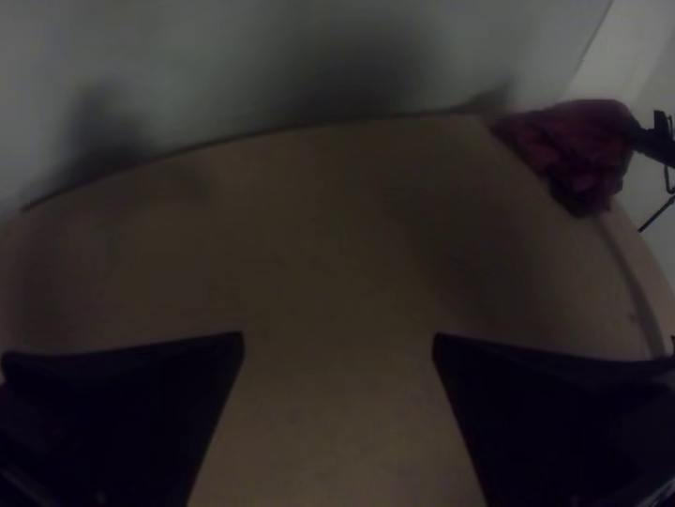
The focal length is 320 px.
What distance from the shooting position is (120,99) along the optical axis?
37.5 cm

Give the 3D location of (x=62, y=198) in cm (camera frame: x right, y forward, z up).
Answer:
(-39.2, 33.2, 8.1)

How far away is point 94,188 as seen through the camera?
0.350m

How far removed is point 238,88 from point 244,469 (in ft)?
1.717

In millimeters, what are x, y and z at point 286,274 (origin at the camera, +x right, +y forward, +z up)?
(-53, 332, -22)

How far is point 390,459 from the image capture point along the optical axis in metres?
0.245

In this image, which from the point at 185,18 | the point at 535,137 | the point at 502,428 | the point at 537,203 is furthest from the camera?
the point at 535,137

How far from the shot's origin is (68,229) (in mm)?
310

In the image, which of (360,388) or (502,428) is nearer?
(502,428)

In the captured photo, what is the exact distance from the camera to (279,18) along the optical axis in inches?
15.32

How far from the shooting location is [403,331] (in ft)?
1.039

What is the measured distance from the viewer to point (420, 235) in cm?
39.1

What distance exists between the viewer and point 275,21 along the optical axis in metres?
0.390

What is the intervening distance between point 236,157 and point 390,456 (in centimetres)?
40.1

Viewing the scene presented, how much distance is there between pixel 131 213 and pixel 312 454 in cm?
33.7

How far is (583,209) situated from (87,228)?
0.811m

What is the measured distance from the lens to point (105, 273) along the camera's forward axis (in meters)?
0.292

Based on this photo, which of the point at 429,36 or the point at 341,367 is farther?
the point at 429,36

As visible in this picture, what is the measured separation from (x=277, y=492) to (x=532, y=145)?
2.390 ft

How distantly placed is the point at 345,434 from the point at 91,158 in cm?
56.3

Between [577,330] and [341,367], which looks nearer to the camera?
[341,367]

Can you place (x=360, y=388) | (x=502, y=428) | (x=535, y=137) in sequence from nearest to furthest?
(x=502, y=428)
(x=360, y=388)
(x=535, y=137)

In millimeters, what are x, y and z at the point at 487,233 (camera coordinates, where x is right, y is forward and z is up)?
(208, 415, 29)
